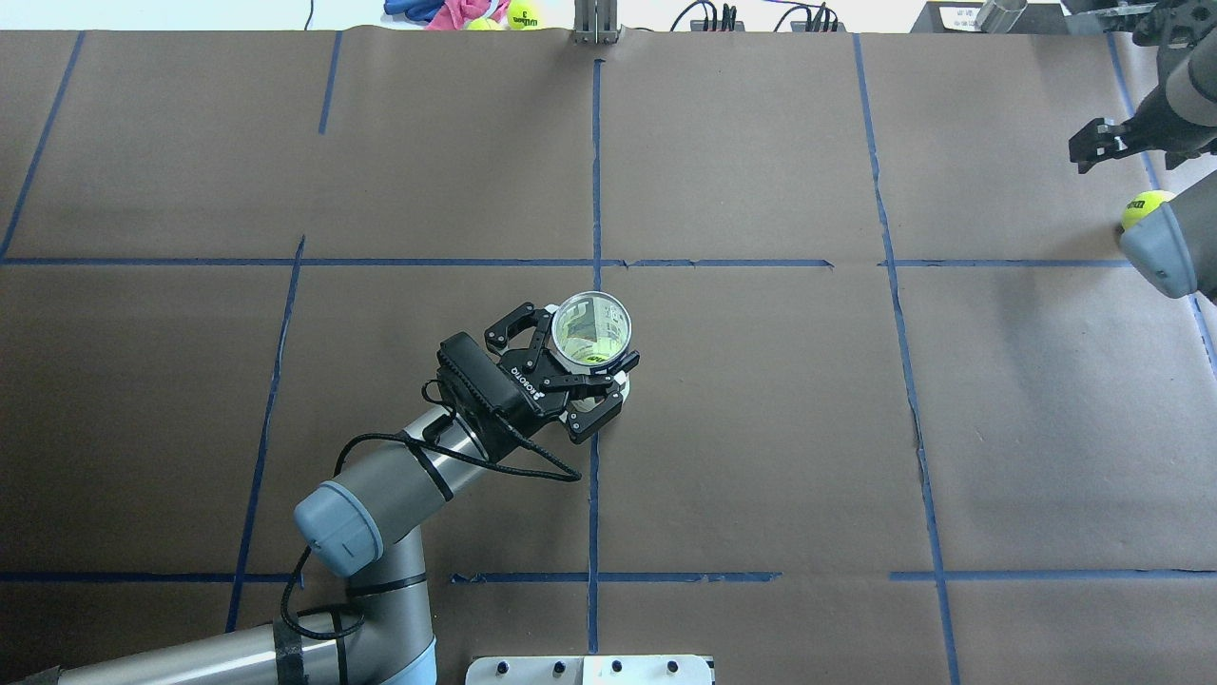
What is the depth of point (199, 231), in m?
0.908
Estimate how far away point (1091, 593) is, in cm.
75.5
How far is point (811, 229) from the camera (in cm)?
92.4
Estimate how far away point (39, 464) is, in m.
0.790
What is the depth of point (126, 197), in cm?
93.1
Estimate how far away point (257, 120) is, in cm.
97.8
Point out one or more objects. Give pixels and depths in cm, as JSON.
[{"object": "steel cup", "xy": [994, 16], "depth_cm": 107.7}]
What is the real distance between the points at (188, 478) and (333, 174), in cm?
43.9
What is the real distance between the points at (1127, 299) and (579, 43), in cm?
85.2
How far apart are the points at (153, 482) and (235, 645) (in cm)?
33.2
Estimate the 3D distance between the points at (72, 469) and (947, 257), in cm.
113.4
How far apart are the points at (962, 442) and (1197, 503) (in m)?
0.278
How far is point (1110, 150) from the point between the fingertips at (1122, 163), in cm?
7.7
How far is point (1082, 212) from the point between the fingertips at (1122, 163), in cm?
14.0
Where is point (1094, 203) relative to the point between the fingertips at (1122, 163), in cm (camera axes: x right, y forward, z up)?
6.5, 13.5, -2.0
